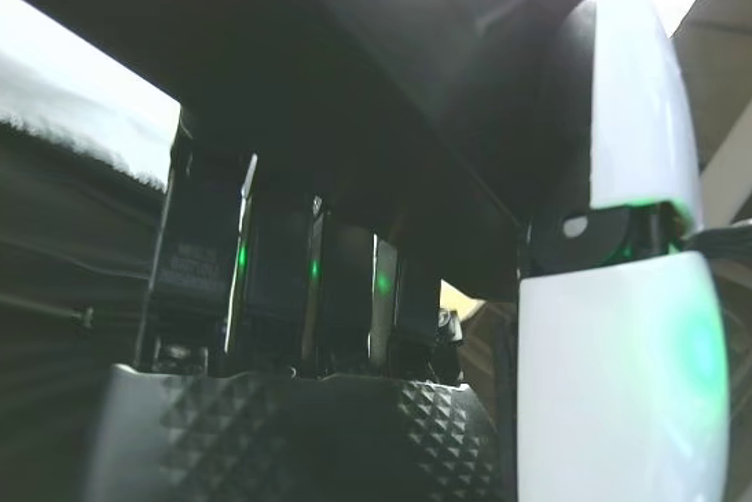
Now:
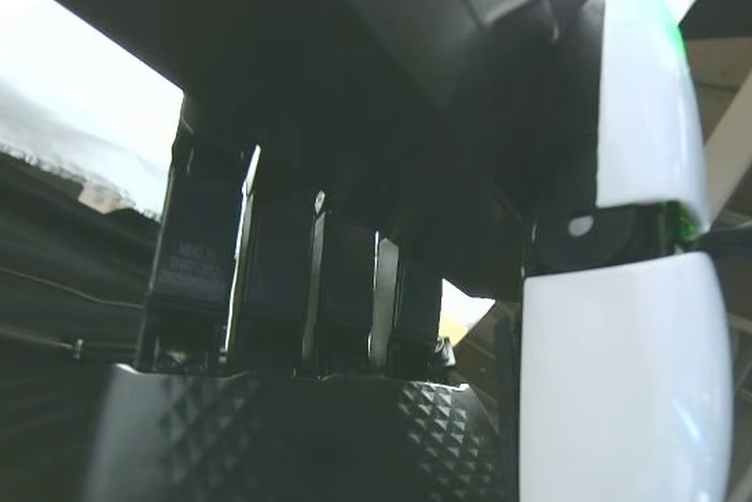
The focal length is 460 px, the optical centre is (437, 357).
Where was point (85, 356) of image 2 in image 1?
[95, 325]
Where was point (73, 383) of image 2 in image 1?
[85, 350]
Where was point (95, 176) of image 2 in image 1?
[85, 139]
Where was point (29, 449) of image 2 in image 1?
[42, 416]
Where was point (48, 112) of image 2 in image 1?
[31, 71]
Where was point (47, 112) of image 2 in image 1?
[30, 71]
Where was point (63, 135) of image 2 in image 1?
[49, 96]
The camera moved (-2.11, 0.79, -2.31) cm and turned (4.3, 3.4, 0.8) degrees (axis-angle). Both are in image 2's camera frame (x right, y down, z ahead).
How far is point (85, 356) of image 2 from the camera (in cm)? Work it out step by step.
Match in image 1: (95, 325)
Lens distortion: too large to triangulate
Depth by eye ~ 55.8 cm
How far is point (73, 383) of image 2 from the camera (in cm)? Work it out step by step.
Match in image 1: (85, 350)
Lens distortion: too large to triangulate
Depth by eye ~ 55.1 cm
